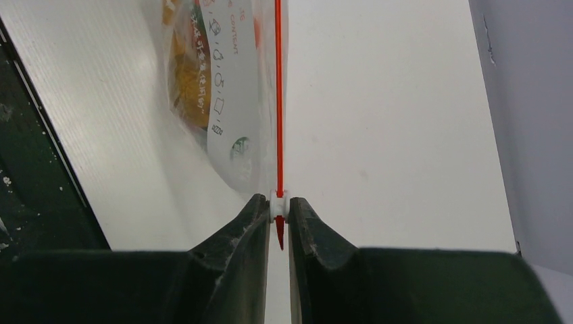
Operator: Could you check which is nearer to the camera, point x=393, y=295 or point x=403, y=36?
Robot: point x=393, y=295
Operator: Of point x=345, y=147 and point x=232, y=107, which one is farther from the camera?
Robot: point x=345, y=147
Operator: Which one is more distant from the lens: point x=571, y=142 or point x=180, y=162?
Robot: point x=571, y=142
